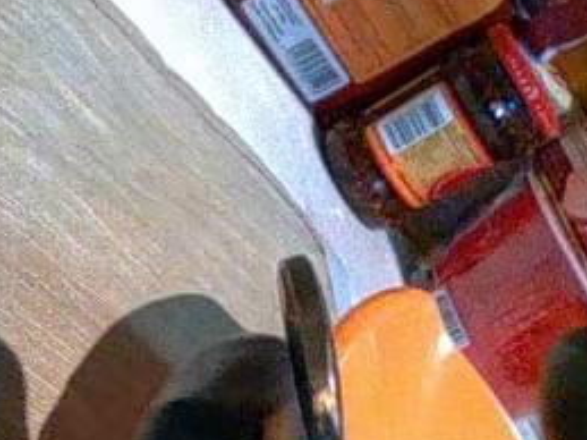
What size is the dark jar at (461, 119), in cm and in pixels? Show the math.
Actual size ≈ 11.2 cm
Edge pixels: (345, 194), (542, 69)
Size in the image = sqrt((542 - 345)^2 + (194 - 69)^2) = 233 px
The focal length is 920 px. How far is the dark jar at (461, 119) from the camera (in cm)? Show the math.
Distance = focal length * actual size / size in the image = 920 * 11.2 / 233 = 44.2 cm
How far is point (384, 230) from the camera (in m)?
0.485
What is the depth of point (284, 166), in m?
0.388
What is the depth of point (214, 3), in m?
0.407
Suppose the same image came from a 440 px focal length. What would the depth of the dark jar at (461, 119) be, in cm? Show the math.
Distance = focal length * actual size / size in the image = 440 * 11.2 / 233 = 21.2 cm
